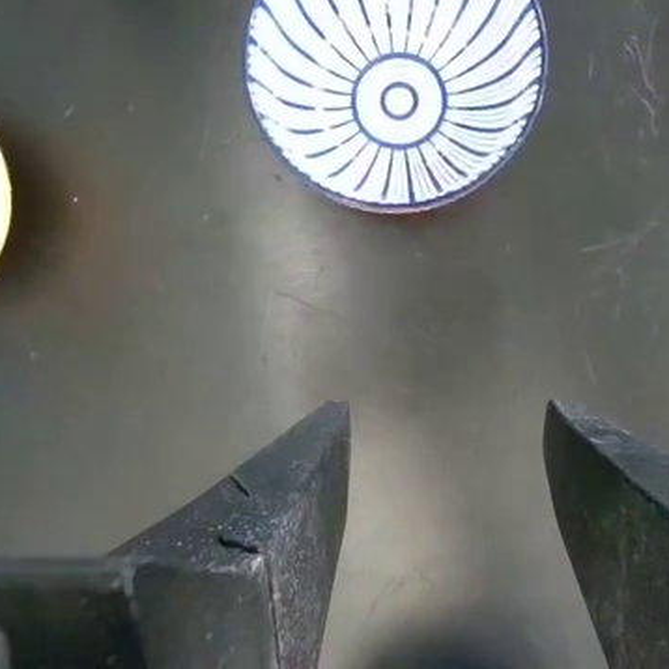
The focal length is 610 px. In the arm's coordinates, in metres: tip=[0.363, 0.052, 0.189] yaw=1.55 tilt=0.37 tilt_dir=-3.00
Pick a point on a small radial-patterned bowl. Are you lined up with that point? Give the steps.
Small radial-patterned bowl: pixel (397, 96)
Going straight down, the gripper lands at: (447, 373)
Offset right in the image ≈ -0.025 m
Offset up in the image ≈ 0.131 m
Image right, in the arm's axes = (cos(yaw), sin(yaw)) = (cos(1.55), sin(1.55)) = (0.021, 1.000)
Image up, in the arm's axes = (-sin(yaw), cos(yaw)) = (-1.000, 0.021)
Move = offset right × image right + offset up × image up = -0.025 × (0.021, 1.000) + 0.131 × (-1.000, 0.021) = (-0.132, -0.022) m
New position = tip + move = (0.363, 0.052) + (-0.132, -0.022) = (0.231, 0.030) m
Length of the move = √((-0.132)² + (-0.022)²) = 0.134 m
Lined up (within 0.02 m)? 0.134 ≥ 0.02, so no
